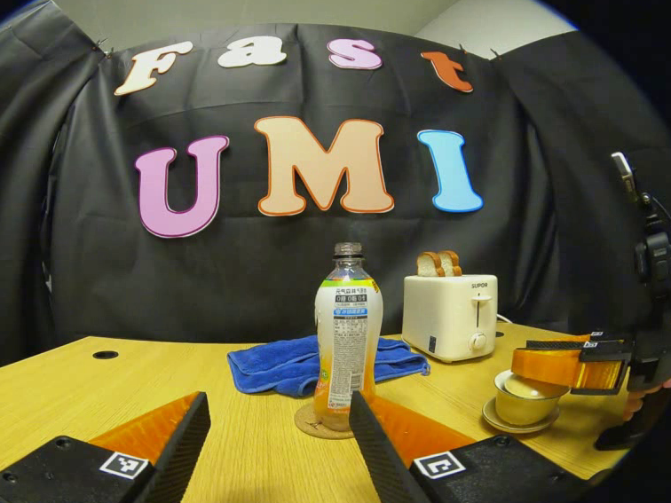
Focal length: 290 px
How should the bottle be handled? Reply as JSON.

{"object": "bottle", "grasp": "around the body from the sides", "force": "gentle but firm", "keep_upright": true}

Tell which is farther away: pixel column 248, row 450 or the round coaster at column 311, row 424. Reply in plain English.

The round coaster at column 311, row 424 is farther.

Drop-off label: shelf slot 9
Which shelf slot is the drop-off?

Slot 9

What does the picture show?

A gripper faces a wooden table with a drink bottle, a blue cloth, a white toaster holding bread and a small yellow cup, while a second gripper reaches in from the right and a black backdrop reads "Fast UMI".

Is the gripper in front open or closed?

The gripper is open.

